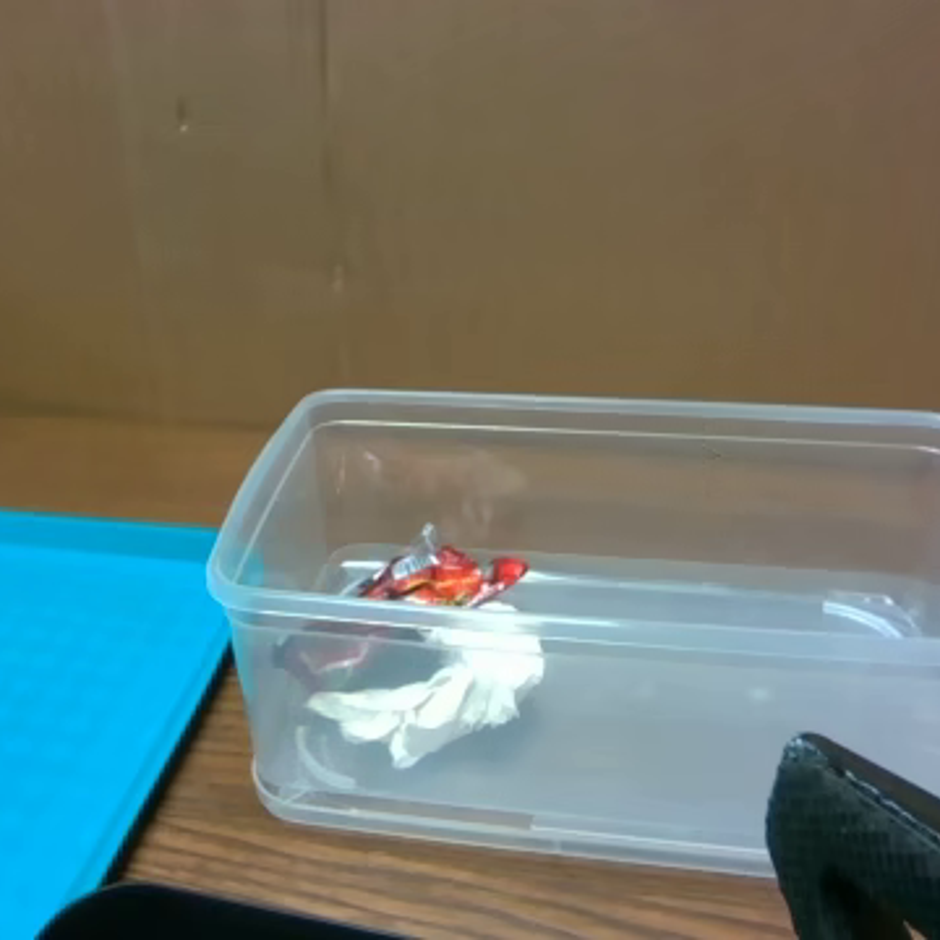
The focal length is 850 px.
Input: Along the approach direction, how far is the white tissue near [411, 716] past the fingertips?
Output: around 155 millimetres
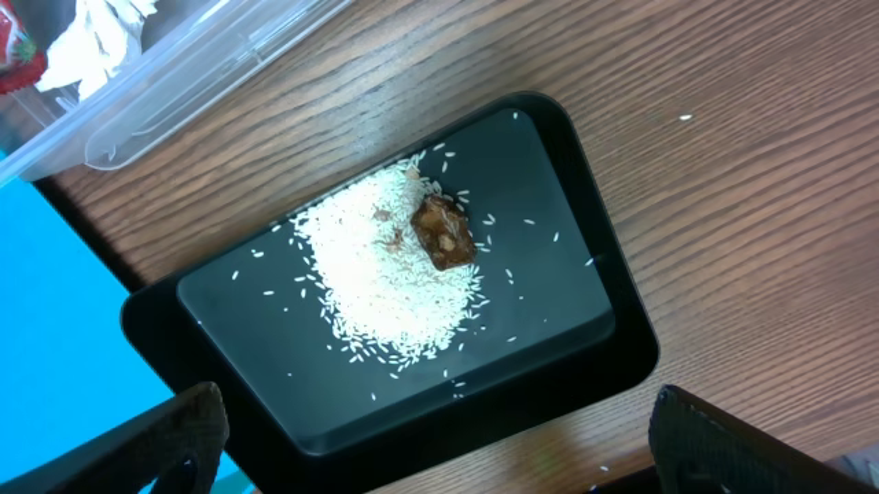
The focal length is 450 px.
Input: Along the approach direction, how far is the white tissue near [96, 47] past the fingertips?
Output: around 163 millimetres
